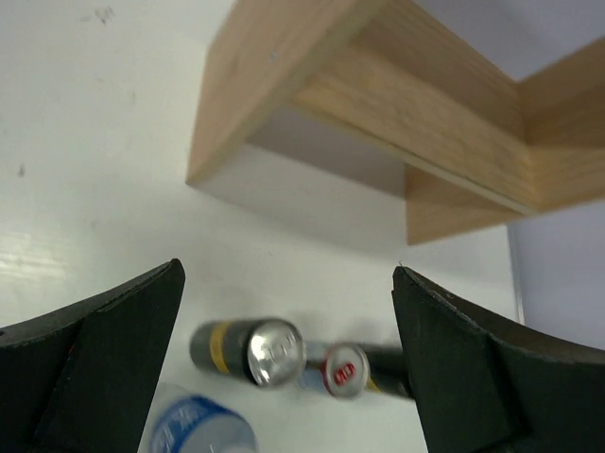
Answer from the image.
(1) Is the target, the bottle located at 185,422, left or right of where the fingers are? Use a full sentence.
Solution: For alignment with the bottle located at 185,422, the direction of travel is left.
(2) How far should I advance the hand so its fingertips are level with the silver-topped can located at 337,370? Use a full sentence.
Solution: Projected onto the approach axis, the distance from the fingertips to the silver-topped can located at 337,370 comes to 36 millimetres.
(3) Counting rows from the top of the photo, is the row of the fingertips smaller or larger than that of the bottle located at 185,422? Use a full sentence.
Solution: The row number is smaller for the fingertips.
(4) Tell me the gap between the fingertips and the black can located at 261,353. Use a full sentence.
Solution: The black can located at 261,353 lies roughly 166 millimetres from the fingertips.
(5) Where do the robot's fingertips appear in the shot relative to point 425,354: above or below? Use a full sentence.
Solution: The robot's fingertips appear above point 425,354 in the shot.
